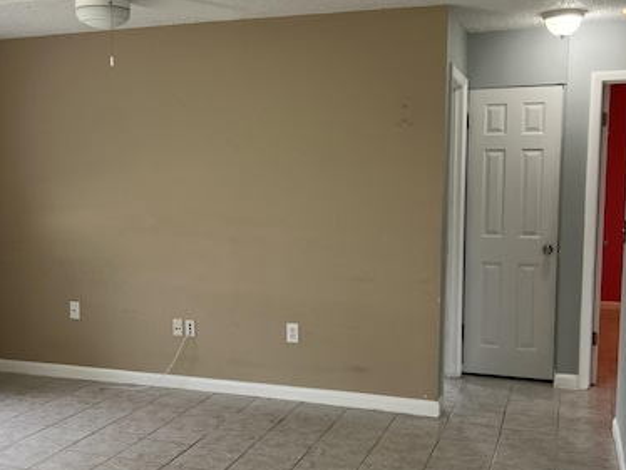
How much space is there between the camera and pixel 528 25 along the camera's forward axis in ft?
16.3

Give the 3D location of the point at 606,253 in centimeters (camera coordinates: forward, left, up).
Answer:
(820, -311, -20)

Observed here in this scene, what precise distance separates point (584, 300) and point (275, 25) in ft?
8.79

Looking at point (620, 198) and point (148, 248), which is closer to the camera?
point (148, 248)

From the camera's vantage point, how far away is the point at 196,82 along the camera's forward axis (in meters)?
4.81

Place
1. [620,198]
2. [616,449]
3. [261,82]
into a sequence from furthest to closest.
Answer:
[620,198] > [261,82] > [616,449]

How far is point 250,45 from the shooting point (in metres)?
4.68

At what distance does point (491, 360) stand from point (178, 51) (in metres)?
3.00

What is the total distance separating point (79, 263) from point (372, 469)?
2641 millimetres

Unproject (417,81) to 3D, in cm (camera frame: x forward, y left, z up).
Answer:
(439, -60, 88)

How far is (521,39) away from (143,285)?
300 centimetres

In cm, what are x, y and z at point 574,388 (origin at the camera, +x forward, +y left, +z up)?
(509, -173, -102)

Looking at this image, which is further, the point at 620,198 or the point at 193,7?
the point at 620,198

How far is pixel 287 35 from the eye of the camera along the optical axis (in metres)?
4.61

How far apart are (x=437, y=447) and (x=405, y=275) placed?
3.36 feet

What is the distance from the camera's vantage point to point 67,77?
510 cm

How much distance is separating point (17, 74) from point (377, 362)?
3174 mm

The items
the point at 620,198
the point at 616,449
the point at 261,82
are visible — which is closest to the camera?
the point at 616,449

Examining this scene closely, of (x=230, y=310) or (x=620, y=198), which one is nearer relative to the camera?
(x=230, y=310)

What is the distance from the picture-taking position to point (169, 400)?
4723mm

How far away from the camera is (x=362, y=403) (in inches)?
181

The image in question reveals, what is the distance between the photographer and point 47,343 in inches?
209

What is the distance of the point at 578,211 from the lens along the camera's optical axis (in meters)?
5.05
